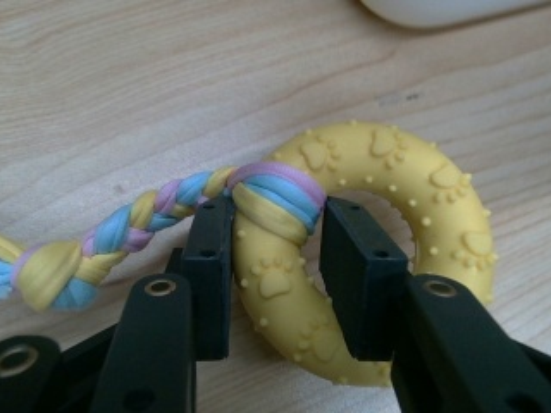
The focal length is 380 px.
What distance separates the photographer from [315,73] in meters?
0.150

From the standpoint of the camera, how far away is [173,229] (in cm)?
11.3

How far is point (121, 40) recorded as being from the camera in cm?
14.1

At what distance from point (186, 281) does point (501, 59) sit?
0.548 ft

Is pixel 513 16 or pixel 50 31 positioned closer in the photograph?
pixel 50 31

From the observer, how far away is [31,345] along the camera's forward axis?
0.055 m

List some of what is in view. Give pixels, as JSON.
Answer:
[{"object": "yellow rubber ring toy", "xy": [384, 184]}, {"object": "braided rope", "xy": [124, 228]}]

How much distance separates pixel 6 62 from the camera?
0.428 feet

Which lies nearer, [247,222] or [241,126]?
[247,222]

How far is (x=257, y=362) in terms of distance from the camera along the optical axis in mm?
115

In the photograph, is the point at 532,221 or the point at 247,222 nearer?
the point at 247,222

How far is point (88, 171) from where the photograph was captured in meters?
0.124

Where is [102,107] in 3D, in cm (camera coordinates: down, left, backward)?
(-3.6, 6.4, -13.1)

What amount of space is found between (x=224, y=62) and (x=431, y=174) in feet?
0.296

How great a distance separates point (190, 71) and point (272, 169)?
0.072 meters

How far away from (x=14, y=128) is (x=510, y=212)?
18.2cm

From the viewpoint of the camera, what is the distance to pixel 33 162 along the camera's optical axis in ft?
0.398

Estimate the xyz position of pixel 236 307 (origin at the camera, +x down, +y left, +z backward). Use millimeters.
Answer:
(31, 12, -114)
